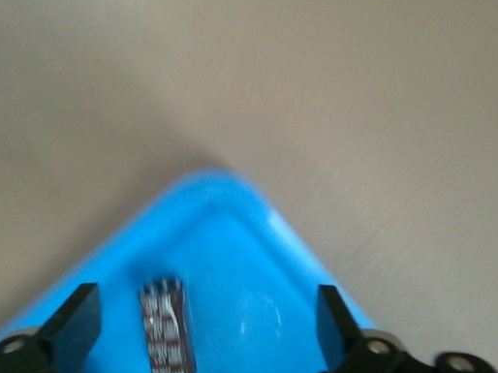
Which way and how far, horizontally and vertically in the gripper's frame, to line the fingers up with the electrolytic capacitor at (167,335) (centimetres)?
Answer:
Left 2.9 cm and down 4.8 cm
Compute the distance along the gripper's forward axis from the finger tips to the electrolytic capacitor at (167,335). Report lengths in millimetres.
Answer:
60 mm
